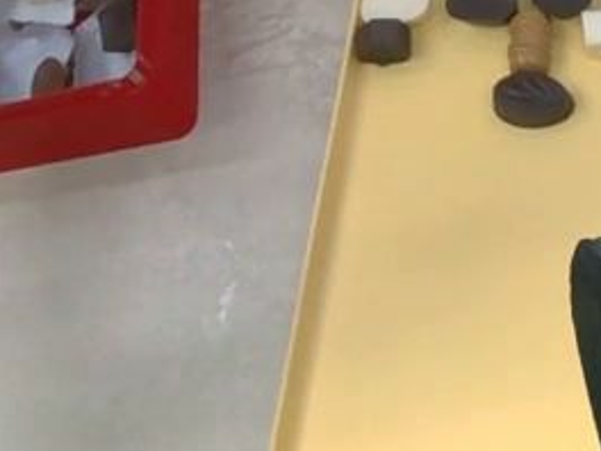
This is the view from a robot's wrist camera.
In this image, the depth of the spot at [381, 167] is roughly 47.2 centimeters.
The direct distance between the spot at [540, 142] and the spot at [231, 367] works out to 17.6 centimeters.
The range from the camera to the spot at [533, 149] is 45.0 centimeters.
